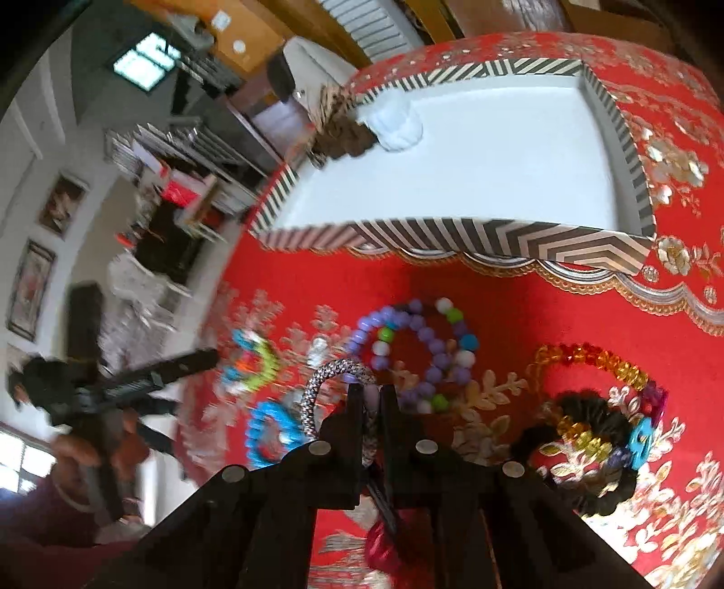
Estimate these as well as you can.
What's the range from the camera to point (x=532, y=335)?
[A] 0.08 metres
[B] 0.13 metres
[B] 0.13 metres
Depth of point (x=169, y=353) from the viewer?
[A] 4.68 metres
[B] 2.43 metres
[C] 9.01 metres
[B] 2.43 metres
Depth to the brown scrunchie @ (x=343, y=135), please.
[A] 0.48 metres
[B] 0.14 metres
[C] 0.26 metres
[C] 0.26 metres
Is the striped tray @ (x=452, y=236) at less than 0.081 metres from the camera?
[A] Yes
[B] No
[B] No
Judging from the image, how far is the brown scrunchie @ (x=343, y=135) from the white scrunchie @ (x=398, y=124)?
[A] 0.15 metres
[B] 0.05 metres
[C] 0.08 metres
[C] 0.08 metres
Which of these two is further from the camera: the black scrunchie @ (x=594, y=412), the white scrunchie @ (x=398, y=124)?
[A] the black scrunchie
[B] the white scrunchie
[B] the white scrunchie
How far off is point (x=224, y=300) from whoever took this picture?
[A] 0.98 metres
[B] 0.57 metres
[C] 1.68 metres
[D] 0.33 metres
[D] 0.33 metres
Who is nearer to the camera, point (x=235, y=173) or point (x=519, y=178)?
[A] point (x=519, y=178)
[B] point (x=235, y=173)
[A] point (x=519, y=178)
